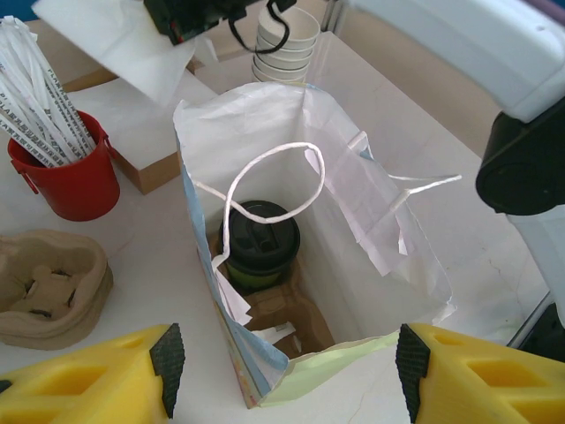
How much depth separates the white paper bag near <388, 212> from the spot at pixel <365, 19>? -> 55.8 centimetres
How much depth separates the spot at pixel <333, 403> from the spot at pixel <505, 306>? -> 11.3 centimetres
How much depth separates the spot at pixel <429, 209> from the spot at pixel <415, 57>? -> 16.3 centimetres
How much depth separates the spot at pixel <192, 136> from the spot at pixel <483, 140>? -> 43.0 centimetres
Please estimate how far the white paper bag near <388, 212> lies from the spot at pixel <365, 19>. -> 72.6 centimetres
